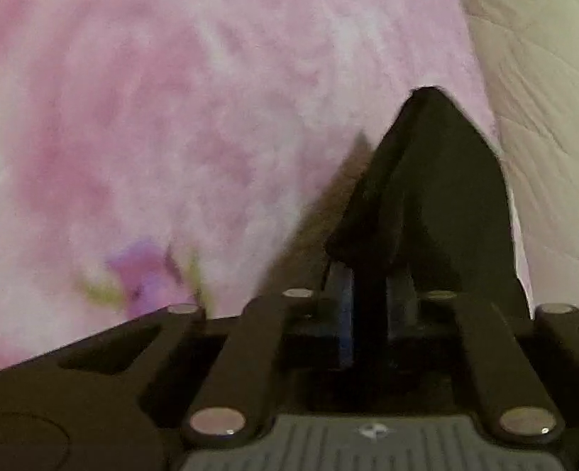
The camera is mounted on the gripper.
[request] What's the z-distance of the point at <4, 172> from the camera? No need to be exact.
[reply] It's roughly 10 centimetres from the lens.
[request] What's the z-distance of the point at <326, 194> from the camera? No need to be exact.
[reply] It's roughly 24 centimetres from the lens.
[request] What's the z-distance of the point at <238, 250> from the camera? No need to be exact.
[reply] It's roughly 17 centimetres from the lens.
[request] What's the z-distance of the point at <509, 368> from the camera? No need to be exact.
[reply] It's roughly 7 centimetres from the lens.
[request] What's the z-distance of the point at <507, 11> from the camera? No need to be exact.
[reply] It's roughly 79 centimetres from the lens.
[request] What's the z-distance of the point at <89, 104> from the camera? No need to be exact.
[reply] It's roughly 13 centimetres from the lens.
